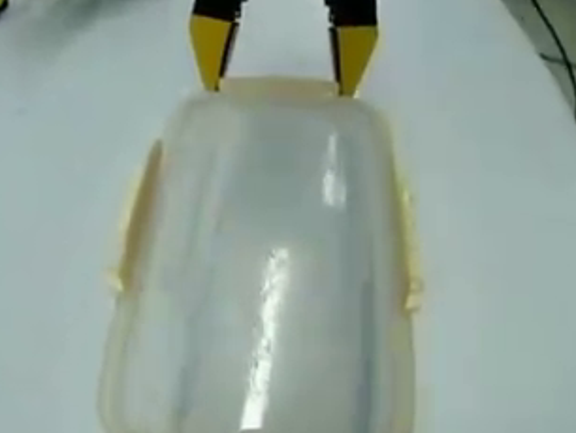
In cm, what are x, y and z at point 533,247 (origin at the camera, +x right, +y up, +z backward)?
(17.8, -1.3, -25.0)

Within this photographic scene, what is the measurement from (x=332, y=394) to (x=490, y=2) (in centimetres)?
57.3

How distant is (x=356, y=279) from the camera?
215mm

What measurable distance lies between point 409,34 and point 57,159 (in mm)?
387

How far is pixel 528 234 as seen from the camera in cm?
25.6

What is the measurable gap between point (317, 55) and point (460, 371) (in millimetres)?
313

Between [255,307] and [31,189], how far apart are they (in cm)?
25.5

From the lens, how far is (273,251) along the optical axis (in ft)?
0.735

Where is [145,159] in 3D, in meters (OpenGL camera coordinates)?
(-0.115, 0.051, -0.315)

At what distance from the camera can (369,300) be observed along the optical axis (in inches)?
8.21

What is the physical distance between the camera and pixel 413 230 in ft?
0.858

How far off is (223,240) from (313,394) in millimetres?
99

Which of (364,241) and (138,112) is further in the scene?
(138,112)

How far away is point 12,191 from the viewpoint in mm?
317

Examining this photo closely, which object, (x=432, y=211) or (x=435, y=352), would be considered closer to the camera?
(x=435, y=352)

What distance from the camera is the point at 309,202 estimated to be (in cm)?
23.8

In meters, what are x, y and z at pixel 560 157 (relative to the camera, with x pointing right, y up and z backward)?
(0.245, 0.066, -0.299)

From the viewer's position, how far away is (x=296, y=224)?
0.761 feet

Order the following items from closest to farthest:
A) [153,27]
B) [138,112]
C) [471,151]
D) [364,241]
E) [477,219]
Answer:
1. [364,241]
2. [477,219]
3. [471,151]
4. [138,112]
5. [153,27]

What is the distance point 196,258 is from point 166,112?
0.615 ft

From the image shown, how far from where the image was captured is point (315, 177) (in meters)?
0.239

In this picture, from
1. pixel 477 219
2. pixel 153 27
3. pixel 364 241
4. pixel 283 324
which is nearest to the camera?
pixel 283 324

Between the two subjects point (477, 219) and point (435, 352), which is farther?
point (477, 219)
